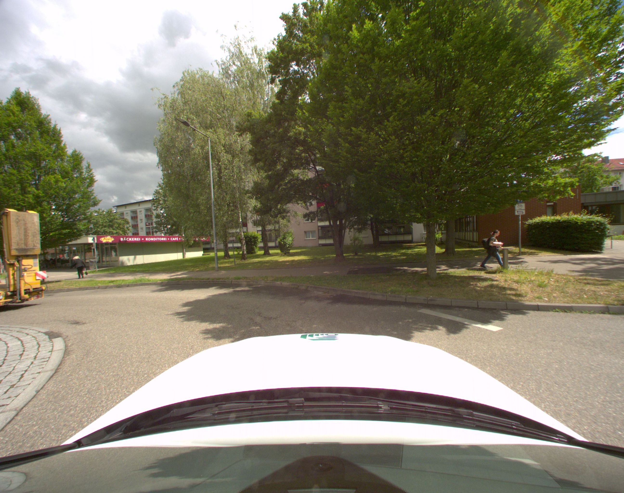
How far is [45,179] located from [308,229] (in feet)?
95.4

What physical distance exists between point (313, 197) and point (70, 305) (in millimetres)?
9906

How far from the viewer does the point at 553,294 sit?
17.3ft

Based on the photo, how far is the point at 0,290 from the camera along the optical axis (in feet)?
25.7

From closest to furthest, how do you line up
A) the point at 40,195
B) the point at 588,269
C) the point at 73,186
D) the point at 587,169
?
the point at 588,269
the point at 40,195
the point at 73,186
the point at 587,169

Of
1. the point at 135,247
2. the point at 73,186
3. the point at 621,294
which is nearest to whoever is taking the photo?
the point at 621,294

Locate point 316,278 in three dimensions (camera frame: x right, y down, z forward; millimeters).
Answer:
(4, 1327, 9483)

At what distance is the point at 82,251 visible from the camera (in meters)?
28.5

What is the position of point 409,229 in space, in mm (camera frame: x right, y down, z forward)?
(13172, -2163, 33060)

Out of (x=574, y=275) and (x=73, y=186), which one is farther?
(x=73, y=186)

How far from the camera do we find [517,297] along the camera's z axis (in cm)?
508

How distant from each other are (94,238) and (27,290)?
15223mm

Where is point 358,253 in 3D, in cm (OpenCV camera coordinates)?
(359, 68, 2007)

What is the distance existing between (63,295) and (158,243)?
20.9 meters

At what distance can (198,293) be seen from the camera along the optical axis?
29.1ft

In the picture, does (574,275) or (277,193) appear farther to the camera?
(277,193)

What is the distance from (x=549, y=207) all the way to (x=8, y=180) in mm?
31067

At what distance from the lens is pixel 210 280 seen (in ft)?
37.3

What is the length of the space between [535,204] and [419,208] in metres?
14.8

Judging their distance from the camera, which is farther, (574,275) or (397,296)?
(574,275)

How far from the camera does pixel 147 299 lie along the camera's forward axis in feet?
27.5

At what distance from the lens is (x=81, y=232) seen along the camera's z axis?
14.5m

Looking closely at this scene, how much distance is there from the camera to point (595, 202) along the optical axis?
1704cm
